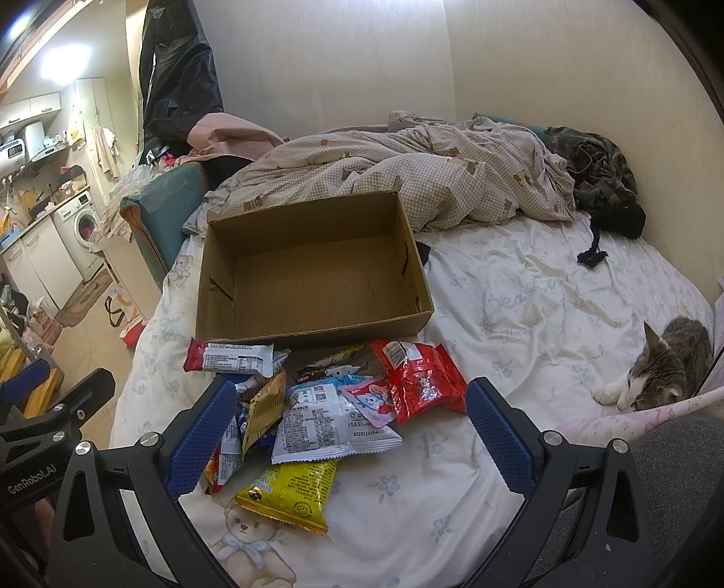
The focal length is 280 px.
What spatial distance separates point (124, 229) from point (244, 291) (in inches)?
26.93

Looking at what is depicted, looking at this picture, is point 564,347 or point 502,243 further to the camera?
point 502,243

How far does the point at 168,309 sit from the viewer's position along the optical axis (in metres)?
0.485

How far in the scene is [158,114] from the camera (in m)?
0.736

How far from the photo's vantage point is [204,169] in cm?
87.9

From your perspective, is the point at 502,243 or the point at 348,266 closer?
the point at 348,266

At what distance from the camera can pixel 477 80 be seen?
3.863ft

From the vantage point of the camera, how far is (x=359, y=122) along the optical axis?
1.516 m

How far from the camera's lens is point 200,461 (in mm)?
70

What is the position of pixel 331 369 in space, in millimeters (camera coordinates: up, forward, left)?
(-79, 311, 22)

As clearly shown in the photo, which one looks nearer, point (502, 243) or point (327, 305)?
point (327, 305)

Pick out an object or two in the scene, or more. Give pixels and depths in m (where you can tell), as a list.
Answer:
- snack packets (317, 407): 0.248 m
- cardboard box (312, 326)

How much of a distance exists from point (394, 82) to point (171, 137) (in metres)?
1.357

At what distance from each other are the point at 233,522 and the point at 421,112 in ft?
6.721

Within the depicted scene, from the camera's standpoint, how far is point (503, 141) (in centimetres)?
57.6

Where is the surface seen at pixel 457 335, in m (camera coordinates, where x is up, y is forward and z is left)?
(-0.048, 0.365, -0.148)

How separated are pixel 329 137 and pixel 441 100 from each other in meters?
1.296

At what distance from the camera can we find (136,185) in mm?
707
